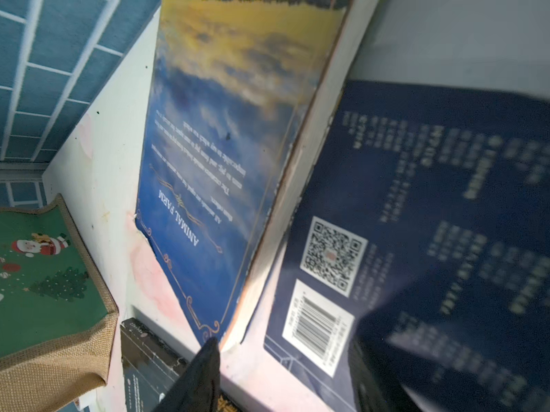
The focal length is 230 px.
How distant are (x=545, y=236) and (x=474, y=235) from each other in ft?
0.046

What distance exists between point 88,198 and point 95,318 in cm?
14.6

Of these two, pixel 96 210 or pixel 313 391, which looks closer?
pixel 313 391

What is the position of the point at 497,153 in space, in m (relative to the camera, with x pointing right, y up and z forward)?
(0.060, 0.013, 0.063)

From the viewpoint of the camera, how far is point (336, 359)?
0.101 meters

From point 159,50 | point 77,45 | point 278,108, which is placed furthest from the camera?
point 77,45

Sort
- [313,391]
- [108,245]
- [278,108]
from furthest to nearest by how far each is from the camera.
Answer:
1. [108,245]
2. [313,391]
3. [278,108]

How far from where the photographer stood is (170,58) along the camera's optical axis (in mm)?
139

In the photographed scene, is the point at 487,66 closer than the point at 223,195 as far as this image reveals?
Yes

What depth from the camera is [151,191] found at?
17.7 centimetres

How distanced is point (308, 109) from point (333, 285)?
0.219ft

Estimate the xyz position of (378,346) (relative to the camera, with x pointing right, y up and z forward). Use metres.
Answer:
(0.040, -0.051, 0.088)

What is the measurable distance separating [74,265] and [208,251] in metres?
0.323

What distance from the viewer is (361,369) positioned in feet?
0.252

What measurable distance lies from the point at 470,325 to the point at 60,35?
34.2cm

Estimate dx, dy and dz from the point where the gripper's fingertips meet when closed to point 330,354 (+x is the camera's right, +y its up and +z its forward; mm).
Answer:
(24, -10, 9)

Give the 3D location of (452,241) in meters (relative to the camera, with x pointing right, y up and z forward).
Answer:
(0.054, -0.010, 0.070)

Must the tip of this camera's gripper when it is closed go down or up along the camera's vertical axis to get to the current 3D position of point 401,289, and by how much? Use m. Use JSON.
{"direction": "up", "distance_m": 0.025}

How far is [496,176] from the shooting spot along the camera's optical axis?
0.063 meters

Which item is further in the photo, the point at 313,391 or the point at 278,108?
the point at 313,391

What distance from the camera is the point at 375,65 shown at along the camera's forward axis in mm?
83

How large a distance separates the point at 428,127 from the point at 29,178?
0.687m

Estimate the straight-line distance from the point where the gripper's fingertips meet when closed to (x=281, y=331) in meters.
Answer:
0.029

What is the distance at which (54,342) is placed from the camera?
0.840 ft

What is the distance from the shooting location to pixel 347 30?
7.5 centimetres

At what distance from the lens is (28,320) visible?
25.7 cm

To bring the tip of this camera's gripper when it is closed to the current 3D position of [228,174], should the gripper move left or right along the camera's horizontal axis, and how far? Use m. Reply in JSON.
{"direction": "left", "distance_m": 0.024}
